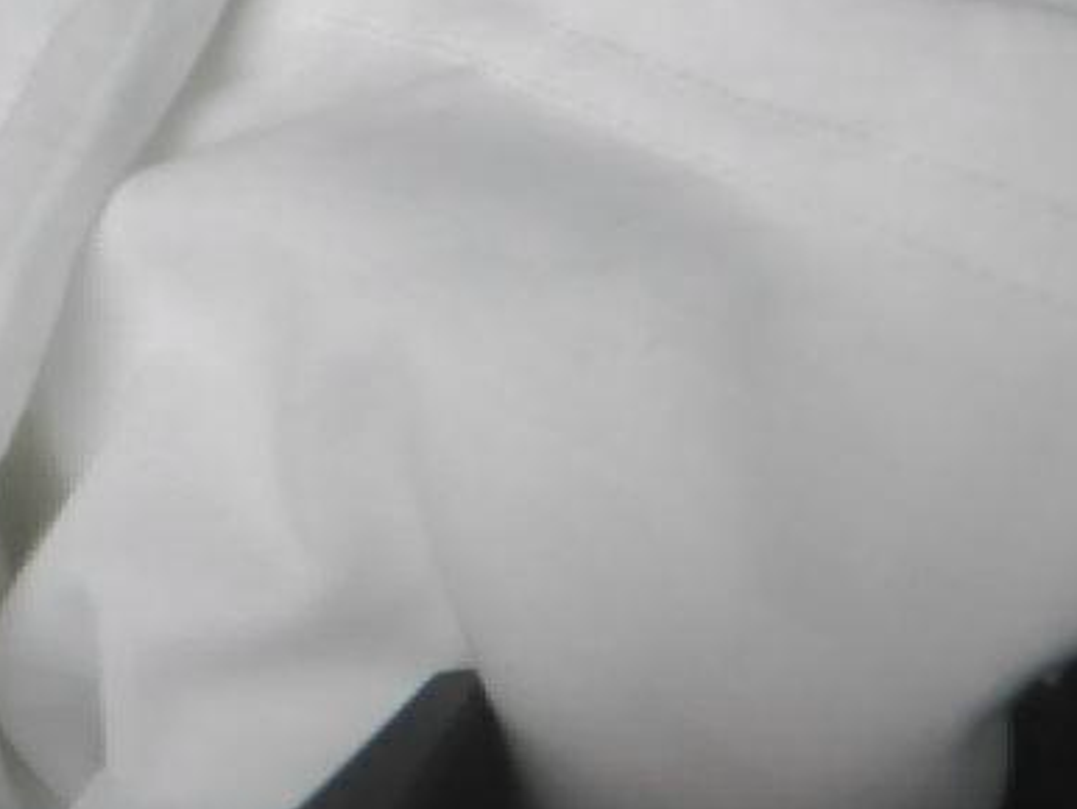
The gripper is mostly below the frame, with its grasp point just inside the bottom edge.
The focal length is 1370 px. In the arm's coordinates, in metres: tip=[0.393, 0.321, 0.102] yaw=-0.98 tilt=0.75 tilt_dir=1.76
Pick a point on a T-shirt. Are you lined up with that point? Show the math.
T-shirt: at (673, 366)
Where the gripper would land, going straight down: (740, 774)
Error right in the picture: about 0.001 m
Error up in the picture: about 0.037 m
Picture right, in the arm's axes = (cos(yaw), sin(yaw)) = (cos(-0.98), sin(-0.98)) = (0.557, -0.830)
Picture up, in the arm's axes = (-sin(yaw), cos(yaw)) = (0.830, 0.557)
Move = error right * picture right + error up * picture up = 0.001 * (0.557, -0.830) + 0.037 * (0.830, 0.557) = (0.031, 0.020) m
Target = tip + move = (0.393, 0.321) + (0.031, 0.020) = (0.424, 0.341) m
Length of the move = sqrt(0.031^2 + 0.020^2) = 0.037 m
Lined up (within 0.02 m)? 0.037 >= 0.02, so no
